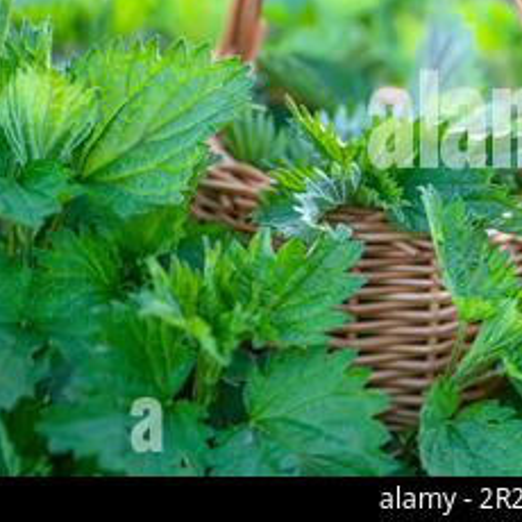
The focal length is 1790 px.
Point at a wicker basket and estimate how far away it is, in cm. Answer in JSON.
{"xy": [398, 257], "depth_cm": 71.7}
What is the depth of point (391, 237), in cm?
71.5
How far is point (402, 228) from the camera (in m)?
0.72
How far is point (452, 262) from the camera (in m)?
0.69
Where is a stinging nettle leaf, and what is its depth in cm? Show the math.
Position in the image: (155, 121)
Edges: (100, 200), (203, 48)
Size in pixels = sqrt((203 - 100)^2 + (200 - 48)^2) = 184 px
Real size: about 7.0 cm
Distance = focal length * real size / size in pixels = 1790 * 7.0 / 184 = 68.1 cm
